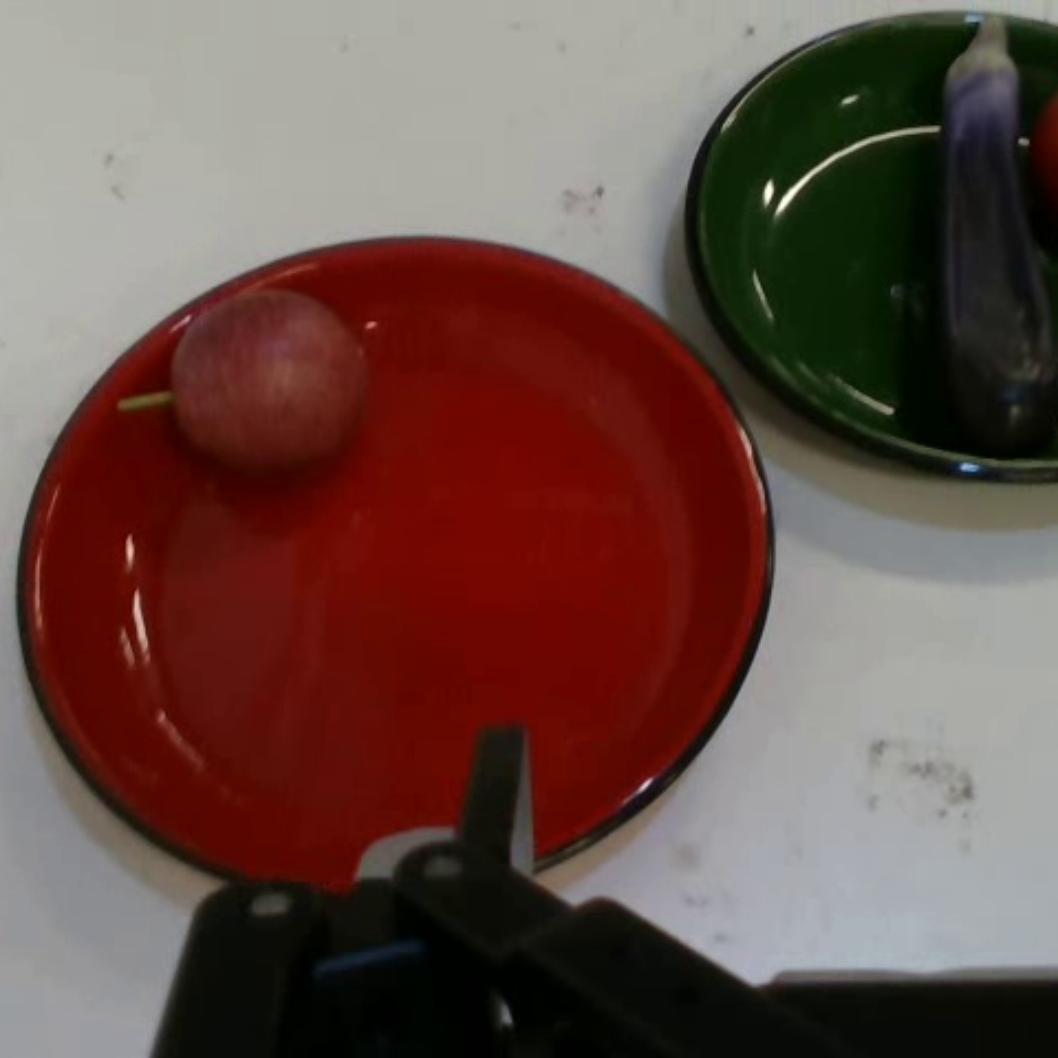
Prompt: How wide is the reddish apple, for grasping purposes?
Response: 2.6 inches.

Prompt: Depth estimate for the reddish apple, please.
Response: 17.7 inches.

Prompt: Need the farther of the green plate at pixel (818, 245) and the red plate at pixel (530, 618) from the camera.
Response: The green plate.

